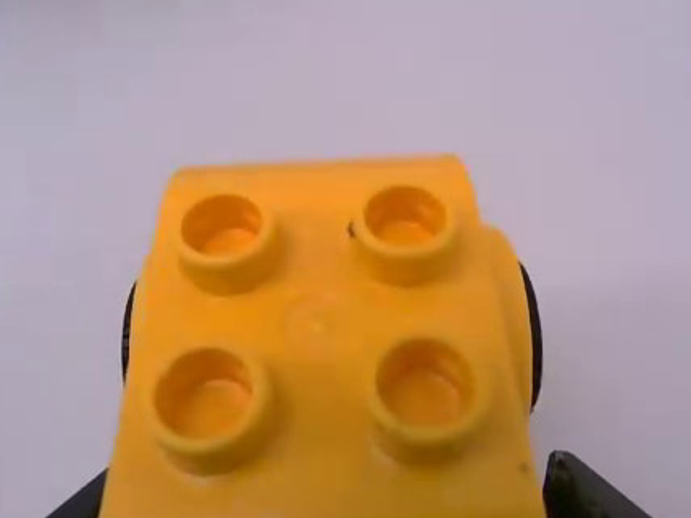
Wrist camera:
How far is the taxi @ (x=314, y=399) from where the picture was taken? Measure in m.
Somewhere near 0.055 m.
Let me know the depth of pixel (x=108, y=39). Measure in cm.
I'd say 25.6 cm.
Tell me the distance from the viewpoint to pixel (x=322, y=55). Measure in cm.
Somewhere near 23.3 cm.
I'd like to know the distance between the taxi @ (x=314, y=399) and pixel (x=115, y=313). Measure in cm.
Roughly 14.8 cm.
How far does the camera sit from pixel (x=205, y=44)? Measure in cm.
24.6 cm.
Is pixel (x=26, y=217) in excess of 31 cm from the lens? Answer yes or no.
no
